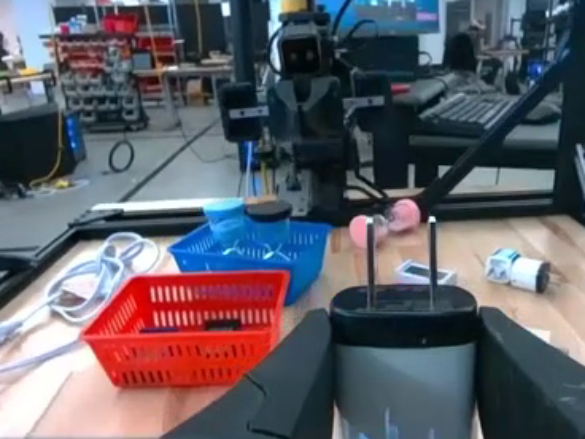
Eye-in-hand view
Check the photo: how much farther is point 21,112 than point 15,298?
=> 347 cm
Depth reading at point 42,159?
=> 423 cm
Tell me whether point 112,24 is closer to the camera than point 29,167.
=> No
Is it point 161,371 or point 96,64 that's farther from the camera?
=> Point 96,64
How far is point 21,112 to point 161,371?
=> 421 cm
